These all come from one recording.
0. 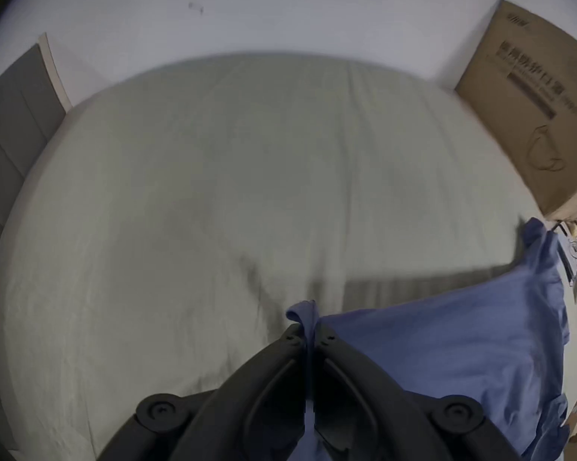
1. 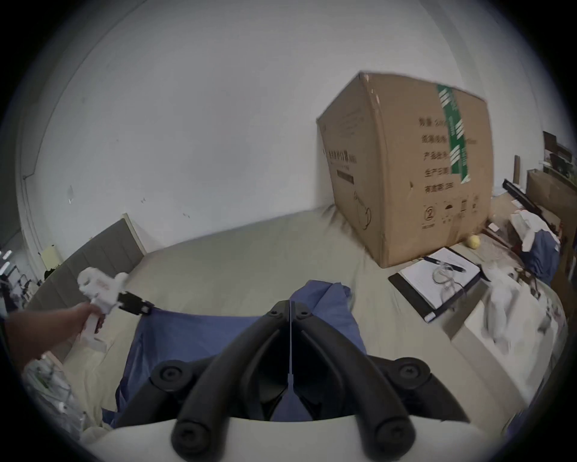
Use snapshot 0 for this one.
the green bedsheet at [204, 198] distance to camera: 238 mm
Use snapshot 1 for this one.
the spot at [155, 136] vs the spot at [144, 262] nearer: the spot at [155, 136]
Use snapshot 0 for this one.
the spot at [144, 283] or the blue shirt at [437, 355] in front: the blue shirt at [437, 355]
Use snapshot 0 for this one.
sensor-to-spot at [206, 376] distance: 150 mm
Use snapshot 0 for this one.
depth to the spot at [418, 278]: 195 mm
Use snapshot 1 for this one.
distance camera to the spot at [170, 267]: 745 mm
